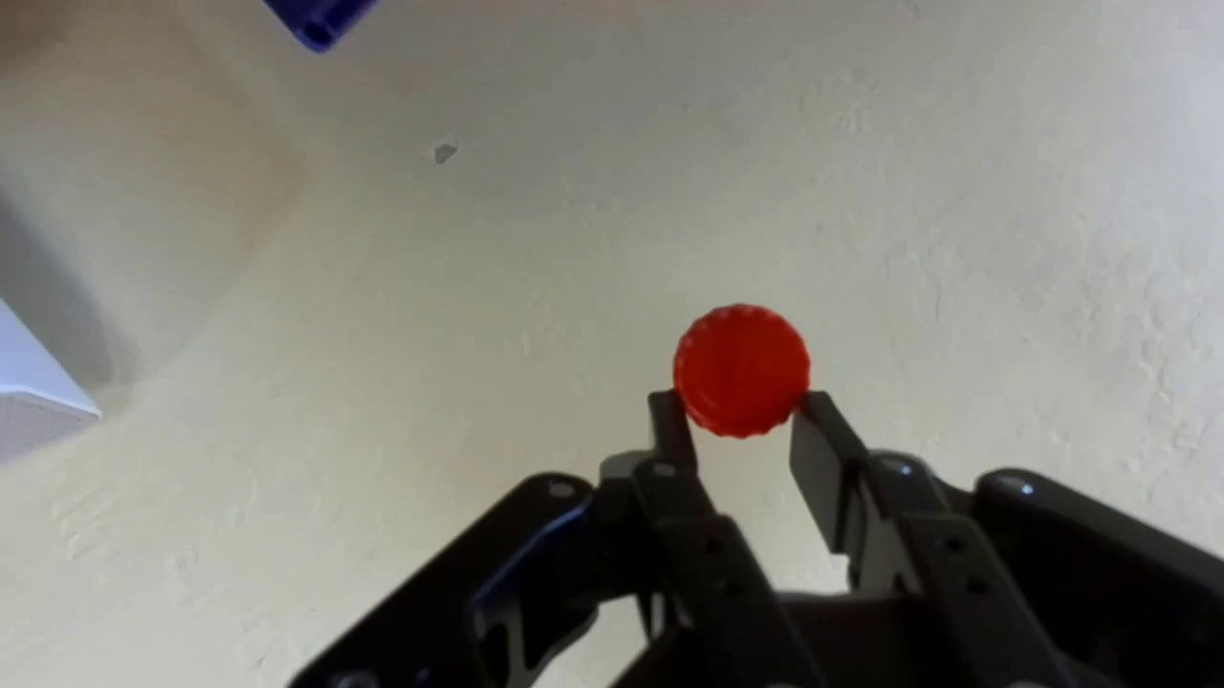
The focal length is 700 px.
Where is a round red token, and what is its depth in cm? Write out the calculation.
Pixel: (741, 364)
Endpoints: (712, 311), (771, 428)
Apparent span = √((771 − 712)² + (428 − 311)²) = 131 px
Real span ≈ 3.0 cm
Depth = focal length × real span / apparent span = 700 × 3.0 / 131 = 16.0 cm
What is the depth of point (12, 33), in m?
0.392
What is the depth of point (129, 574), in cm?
40.3
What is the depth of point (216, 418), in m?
0.396
